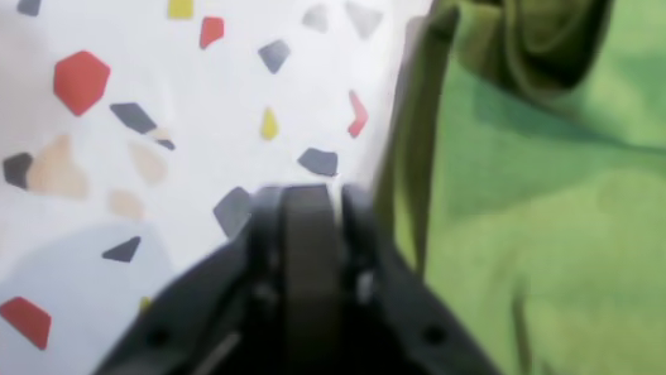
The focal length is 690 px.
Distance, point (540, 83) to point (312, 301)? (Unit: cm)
11.6
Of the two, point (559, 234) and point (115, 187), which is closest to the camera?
point (115, 187)
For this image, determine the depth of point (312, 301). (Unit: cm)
9.4
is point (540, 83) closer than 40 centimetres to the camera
yep
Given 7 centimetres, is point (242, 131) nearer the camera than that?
nope
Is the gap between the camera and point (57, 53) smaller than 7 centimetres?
nope
